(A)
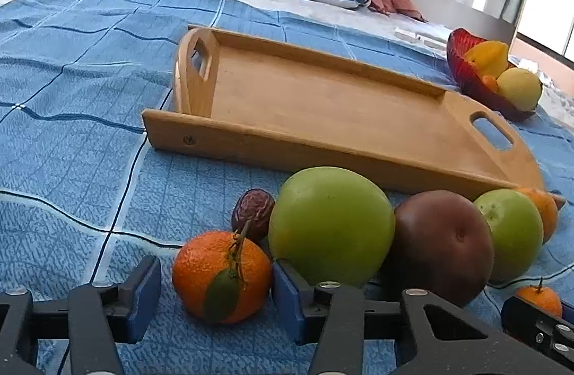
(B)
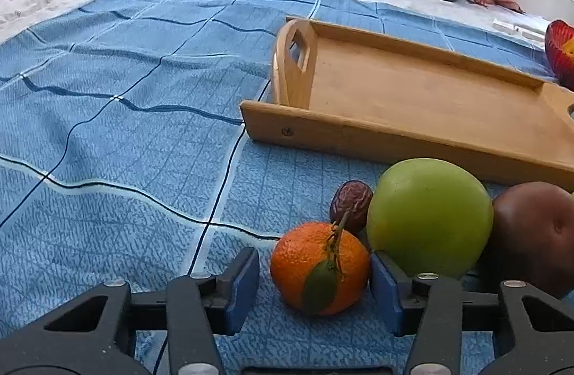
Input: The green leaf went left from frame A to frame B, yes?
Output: no
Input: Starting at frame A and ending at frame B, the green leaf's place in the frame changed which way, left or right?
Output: right
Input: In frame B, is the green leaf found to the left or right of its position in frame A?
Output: right
